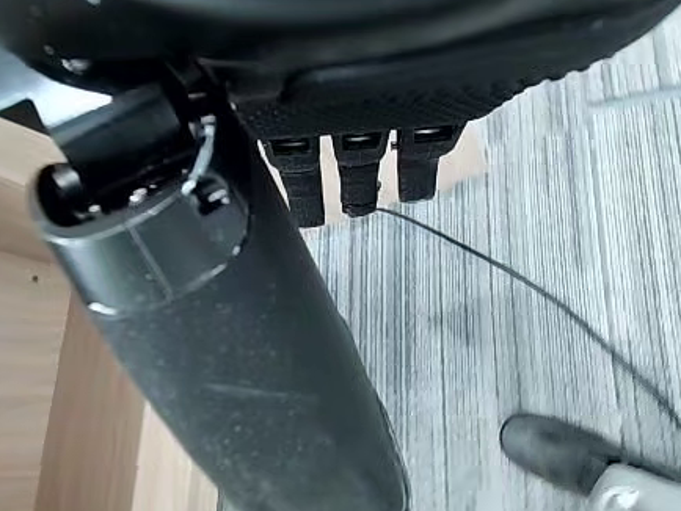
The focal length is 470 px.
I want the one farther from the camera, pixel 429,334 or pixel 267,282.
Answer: pixel 429,334
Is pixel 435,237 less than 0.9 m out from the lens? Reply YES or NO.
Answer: YES
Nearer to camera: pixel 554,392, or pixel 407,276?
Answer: pixel 554,392
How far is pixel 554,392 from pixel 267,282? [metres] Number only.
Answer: 0.590
